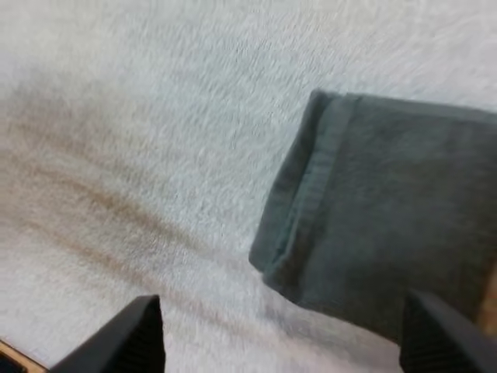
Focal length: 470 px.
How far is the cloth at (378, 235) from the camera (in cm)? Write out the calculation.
True span ~ 15.0 cm
Edge pixels: (350, 322), (423, 103)
Apparent span = sqrt((423 - 350)**2 + (322 - 103)**2) = 231 px
Distance = focal length * true span / apparent span = 470 * 15.0 / 231 = 30.5 cm
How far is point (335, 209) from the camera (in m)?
0.319
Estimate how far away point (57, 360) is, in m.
0.408
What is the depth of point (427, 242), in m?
0.286
